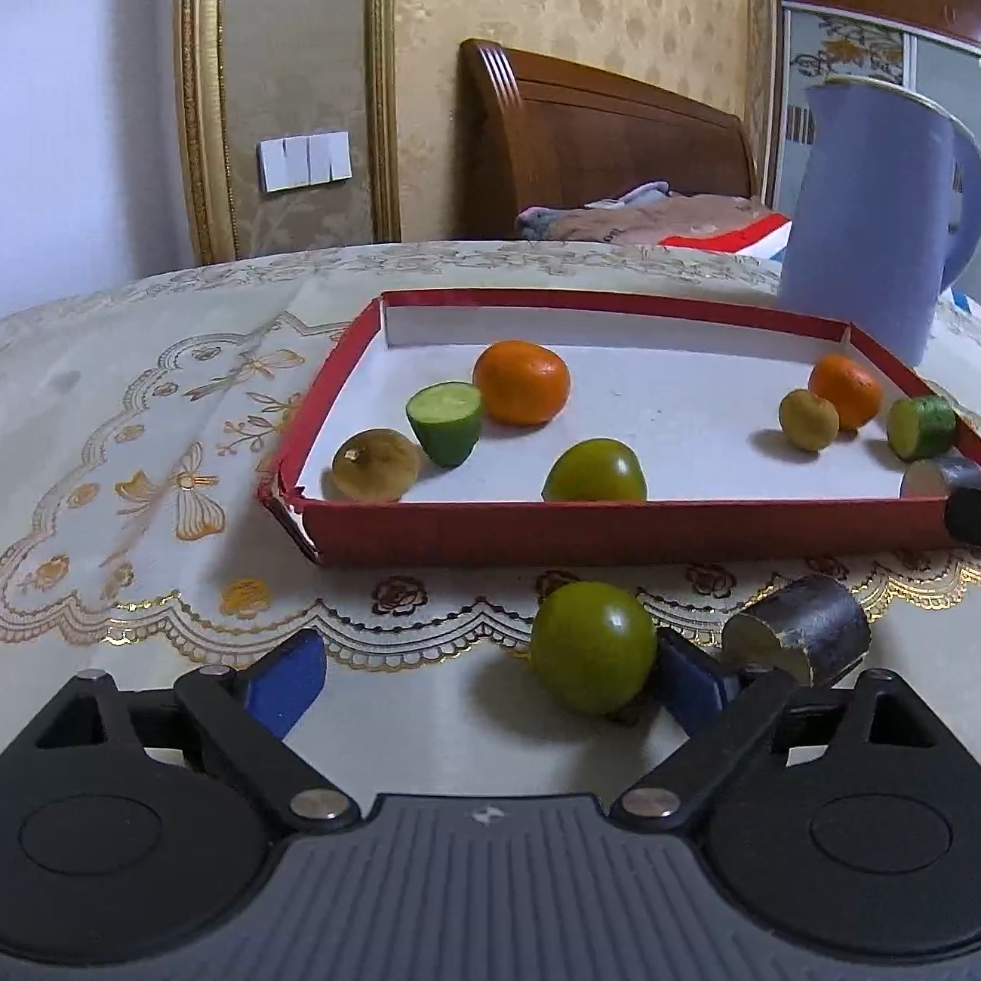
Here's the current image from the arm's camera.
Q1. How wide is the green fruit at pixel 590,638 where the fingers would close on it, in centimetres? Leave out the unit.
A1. 3.0

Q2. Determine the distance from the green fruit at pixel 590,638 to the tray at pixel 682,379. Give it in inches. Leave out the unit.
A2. 8.6

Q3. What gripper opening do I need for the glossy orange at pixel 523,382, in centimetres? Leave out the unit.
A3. 4.4

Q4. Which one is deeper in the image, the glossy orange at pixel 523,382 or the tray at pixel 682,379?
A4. tray

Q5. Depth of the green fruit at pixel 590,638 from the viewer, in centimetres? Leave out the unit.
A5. 12.4

